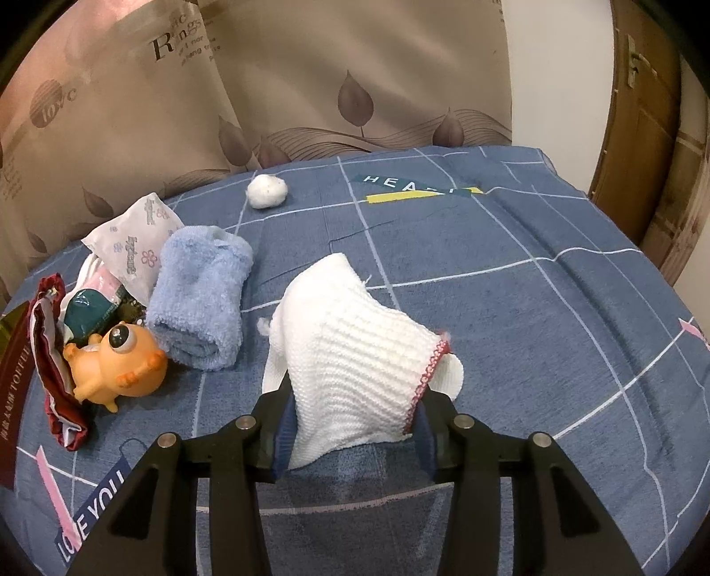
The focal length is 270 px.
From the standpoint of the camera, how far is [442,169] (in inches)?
13.22

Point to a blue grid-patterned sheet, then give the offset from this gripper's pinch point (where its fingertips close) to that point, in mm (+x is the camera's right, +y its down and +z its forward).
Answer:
[532,310], offset (123, -30, 32)

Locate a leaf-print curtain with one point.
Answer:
[310, 66]

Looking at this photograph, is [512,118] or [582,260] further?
[512,118]

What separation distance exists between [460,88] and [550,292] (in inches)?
14.44

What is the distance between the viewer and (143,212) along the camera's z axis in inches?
6.74

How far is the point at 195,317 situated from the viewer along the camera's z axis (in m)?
0.124

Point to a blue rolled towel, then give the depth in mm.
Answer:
(199, 301), 133 mm

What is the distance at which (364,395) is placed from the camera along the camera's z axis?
0.096m

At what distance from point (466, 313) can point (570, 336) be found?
8.0 centimetres

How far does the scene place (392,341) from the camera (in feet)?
0.321

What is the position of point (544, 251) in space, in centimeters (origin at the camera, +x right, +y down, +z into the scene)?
(18.0, -4.6, 20.9)

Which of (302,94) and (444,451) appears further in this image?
(302,94)

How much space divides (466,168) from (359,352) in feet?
1.180

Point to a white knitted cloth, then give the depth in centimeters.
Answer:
(355, 349), 9.7 centimeters

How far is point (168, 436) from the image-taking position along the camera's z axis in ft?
0.203

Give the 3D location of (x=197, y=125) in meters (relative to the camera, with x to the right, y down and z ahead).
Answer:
(-0.219, -0.248, 0.282)

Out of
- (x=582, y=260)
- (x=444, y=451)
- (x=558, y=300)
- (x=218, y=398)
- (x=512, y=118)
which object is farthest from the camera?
(x=512, y=118)

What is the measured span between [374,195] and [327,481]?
266mm

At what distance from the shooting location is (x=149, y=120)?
246 mm

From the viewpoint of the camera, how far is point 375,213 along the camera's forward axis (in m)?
0.253

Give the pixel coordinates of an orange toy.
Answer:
[118,367]
